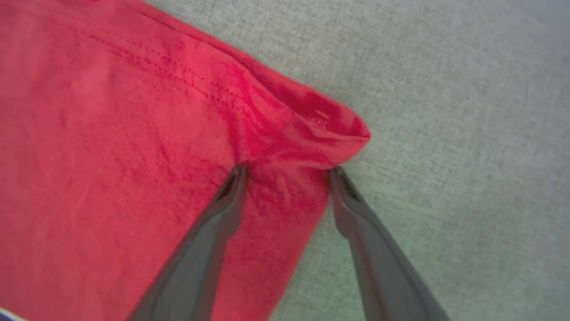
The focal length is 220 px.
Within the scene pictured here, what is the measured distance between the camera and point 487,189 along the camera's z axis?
0.10 meters

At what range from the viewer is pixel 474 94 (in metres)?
0.10

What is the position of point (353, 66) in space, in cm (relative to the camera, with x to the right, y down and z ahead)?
(3.2, -4.3, 10.0)

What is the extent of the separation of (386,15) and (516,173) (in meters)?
0.10

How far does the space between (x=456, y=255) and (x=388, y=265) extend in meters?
0.07

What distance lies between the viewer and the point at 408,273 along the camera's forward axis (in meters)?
0.06

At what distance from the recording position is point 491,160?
0.10 meters

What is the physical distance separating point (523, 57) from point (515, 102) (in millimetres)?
22

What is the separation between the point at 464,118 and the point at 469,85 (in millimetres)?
15

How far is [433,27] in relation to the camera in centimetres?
9.7

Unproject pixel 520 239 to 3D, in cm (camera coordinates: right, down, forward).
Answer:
(12.2, 4.2, 10.6)

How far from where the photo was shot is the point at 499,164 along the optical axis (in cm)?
10.2

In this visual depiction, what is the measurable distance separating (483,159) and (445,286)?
0.07 meters

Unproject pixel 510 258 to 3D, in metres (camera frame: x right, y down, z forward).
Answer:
(0.118, 0.053, 0.107)

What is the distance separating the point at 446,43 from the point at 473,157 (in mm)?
55

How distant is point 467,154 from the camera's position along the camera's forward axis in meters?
0.10

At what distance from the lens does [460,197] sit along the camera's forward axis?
0.340 ft

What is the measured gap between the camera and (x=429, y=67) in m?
0.10
